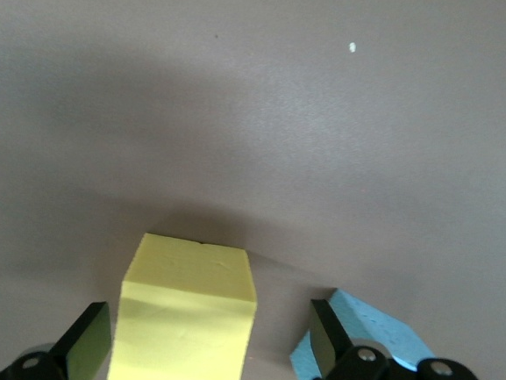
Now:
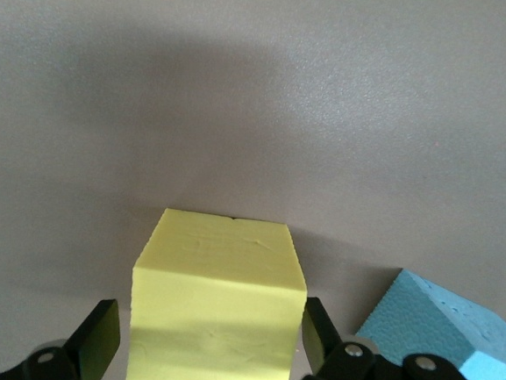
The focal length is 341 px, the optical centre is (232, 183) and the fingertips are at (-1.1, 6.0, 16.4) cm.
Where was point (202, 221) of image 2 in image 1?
[175, 245]
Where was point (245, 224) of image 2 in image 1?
[210, 248]
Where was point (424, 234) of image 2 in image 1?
[354, 261]
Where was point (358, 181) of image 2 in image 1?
[303, 216]
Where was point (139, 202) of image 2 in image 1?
[122, 226]
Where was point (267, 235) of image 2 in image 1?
[229, 258]
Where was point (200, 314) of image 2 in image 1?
[173, 319]
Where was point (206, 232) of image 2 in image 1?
[179, 254]
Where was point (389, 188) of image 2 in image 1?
[327, 223]
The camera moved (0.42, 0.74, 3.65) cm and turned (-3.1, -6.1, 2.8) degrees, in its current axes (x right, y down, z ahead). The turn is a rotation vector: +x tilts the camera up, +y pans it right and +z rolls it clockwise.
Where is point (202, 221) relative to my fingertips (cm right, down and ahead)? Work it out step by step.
Same point in image 1: (175, 245)
Lens distortion: small
Without the rotation = (175, 245) rotated by (3.1, 6.1, -2.8) degrees = (215, 227)
Shift in x = 215 - 202 = 13 px
Pixels from centre = 215 - 232 = -17 px
Depth = (focal length * move right - pixels from centre * move ahead) / shift = (341 * 0.42 - (-17) * 3.65) / 13 = (143.22 - (-62.05)) / 13 = 205.27 / 13 = 15.8 cm
Right of the camera = (x - centre x) * depth / focal length = (202 - 232) * 15.8 / 341 = -1.4 cm
Down from the camera = (y - centre y) * depth / focal length = (221 - 183) * 15.8 / 341 = 1.8 cm
Offset = (right, down, depth) - fingertips = (-1.4, 1.8, 15.8) - (-1.1, 6.0, 16.4) = (-0.3, -4.2, -0.6) cm
If I closed now, would that point be between the fingertips? no
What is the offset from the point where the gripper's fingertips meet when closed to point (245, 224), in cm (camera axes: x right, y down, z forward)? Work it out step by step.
Same point in image 1: (210, 248)
Lens distortion: small
Without the rotation = (210, 248) rotated by (3.1, 6.1, -2.8) degrees = (249, 229)
Shift in y = 229 - 224 = 5 px, too small to triangulate
Depth: about 16.5 cm
Right of the camera = (x - centre x) * depth / focal length = (245 - 232) * 16.5 / 341 = 0.6 cm
Down from the camera = (y - centre y) * depth / focal length = (224 - 183) * 16.5 / 341 = 2.0 cm
Offset = (right, down, depth) - fingertips = (0.6, 2.0, 16.5) - (-1.1, 6.0, 16.4) = (1.7, -4.0, 0.1) cm
If I closed now, would that point be between the fingertips? no
